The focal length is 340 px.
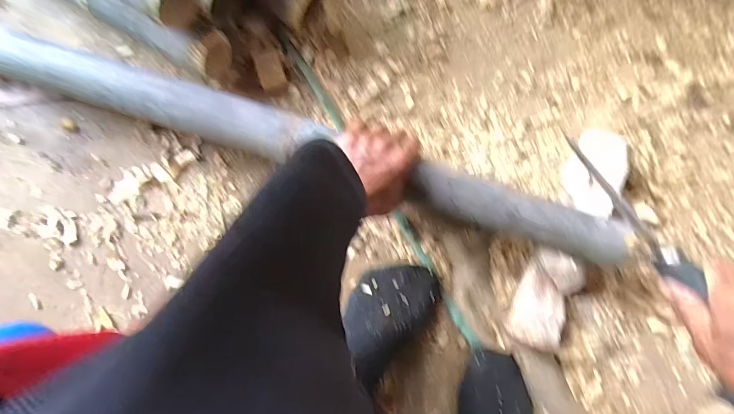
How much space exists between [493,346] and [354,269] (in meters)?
0.226

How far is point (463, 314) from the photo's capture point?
0.496 metres

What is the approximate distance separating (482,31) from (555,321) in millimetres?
432

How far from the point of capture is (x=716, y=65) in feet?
1.674

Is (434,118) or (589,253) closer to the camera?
(589,253)

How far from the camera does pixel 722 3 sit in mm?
514

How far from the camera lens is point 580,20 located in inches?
20.34

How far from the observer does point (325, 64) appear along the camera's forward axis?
1.664 ft

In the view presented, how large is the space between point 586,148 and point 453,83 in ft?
0.681

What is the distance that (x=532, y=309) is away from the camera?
18.17 inches

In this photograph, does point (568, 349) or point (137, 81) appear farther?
point (568, 349)

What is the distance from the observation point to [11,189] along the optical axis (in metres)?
0.494

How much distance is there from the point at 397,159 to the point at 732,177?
0.518 m

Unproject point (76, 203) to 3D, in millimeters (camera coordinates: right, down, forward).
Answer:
(-416, -5, 493)

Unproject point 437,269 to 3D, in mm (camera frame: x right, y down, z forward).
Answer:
(104, 91, 506)

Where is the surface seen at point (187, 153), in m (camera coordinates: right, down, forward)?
(-0.262, -0.078, 0.502)

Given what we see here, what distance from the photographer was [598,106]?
51.1 cm

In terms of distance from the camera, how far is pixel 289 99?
20.25 inches

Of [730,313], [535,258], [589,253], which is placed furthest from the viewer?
[535,258]

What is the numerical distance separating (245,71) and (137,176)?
222mm

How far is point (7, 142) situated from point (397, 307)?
0.605 m

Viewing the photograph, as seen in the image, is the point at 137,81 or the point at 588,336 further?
the point at 588,336

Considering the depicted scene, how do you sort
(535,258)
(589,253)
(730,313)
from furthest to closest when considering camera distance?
(535,258), (589,253), (730,313)
